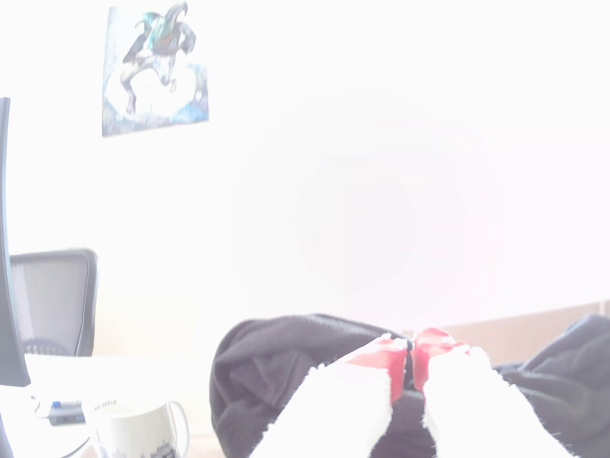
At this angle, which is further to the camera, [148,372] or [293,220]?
[293,220]

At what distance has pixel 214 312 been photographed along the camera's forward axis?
1.638 metres

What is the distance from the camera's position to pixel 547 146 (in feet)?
5.306

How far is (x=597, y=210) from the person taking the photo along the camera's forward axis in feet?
5.354

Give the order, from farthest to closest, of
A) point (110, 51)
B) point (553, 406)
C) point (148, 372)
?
1. point (110, 51)
2. point (148, 372)
3. point (553, 406)

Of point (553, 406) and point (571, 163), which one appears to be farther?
point (571, 163)

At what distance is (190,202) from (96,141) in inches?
16.13

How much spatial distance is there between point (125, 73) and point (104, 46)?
0.151 m

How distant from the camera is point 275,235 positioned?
1624 millimetres

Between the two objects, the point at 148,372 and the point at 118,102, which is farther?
the point at 118,102

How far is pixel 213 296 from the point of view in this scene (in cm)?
163.4

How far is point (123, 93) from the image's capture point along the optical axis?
1.587 m

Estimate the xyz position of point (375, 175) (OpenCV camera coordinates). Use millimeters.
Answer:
(218, -168, 1618)

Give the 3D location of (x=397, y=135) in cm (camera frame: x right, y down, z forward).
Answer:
(28.6, -29.7, 161.2)

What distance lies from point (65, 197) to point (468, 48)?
4.798 feet

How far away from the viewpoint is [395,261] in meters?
1.635

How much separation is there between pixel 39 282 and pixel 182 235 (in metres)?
0.593

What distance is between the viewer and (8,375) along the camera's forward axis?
521 millimetres

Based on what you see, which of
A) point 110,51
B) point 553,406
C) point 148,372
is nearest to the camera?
point 553,406

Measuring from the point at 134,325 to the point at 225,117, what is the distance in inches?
29.29

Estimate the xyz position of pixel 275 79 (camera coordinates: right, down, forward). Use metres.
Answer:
(-0.100, -0.472, 1.597)

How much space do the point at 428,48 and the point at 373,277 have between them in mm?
772

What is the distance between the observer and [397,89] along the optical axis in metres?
1.603
